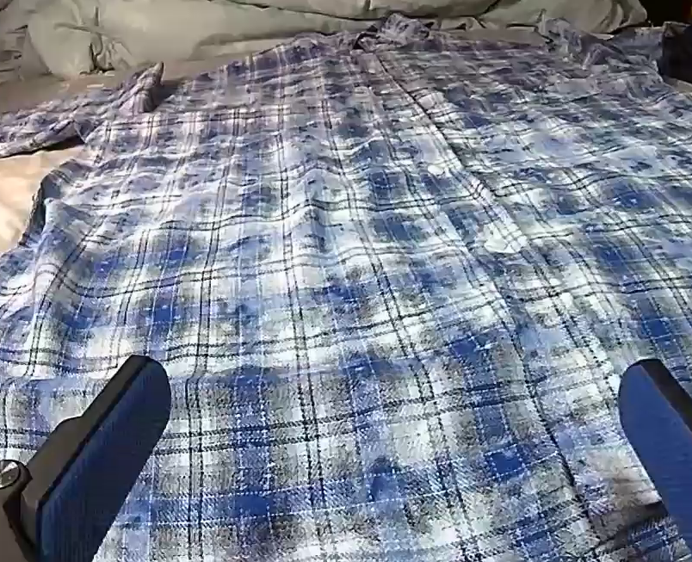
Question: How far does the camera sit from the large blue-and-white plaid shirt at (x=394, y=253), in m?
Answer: Looks like 0.274 m.

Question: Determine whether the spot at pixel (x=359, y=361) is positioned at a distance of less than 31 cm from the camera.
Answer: Yes.

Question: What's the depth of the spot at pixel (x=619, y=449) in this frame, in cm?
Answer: About 16.6 cm from the camera.

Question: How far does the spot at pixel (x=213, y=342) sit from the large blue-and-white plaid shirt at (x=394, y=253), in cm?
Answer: I'd say 10.4 cm.

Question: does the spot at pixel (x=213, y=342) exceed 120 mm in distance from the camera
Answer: Yes.

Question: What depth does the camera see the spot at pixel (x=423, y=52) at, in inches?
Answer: Approximately 25.3 in.

